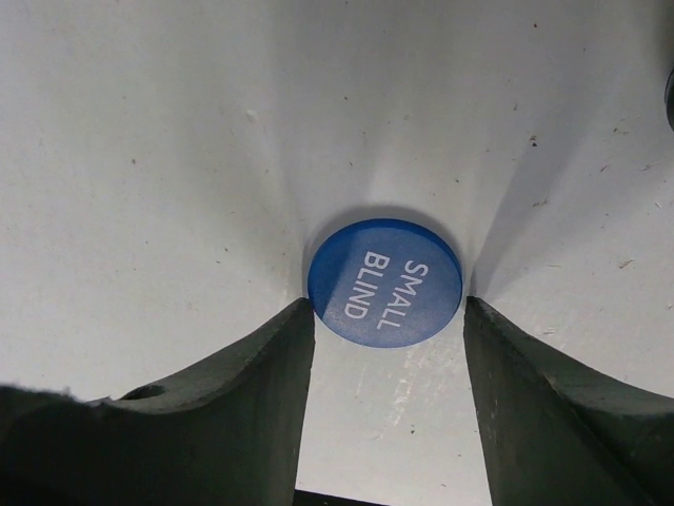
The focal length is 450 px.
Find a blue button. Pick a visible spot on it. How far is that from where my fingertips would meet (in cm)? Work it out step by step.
Where the fingertips would meet: at (388, 307), depth ≈ 14.9 cm
Blue button: at (384, 271), depth ≈ 14.0 cm
Forward = object depth - fingertip depth = 14.0 - 14.9 = -0.9 cm
Right of the fingertips ≈ -0.1 cm
Down from the fingertips ≈ -1.2 cm
Straight-line distance = √(forward² + right² + down²) = √((-0.9)² + (-0.1)² + (-1.2)²) = 1.5 cm
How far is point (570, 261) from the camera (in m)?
0.140
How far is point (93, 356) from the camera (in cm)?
16.7
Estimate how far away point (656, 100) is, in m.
0.113
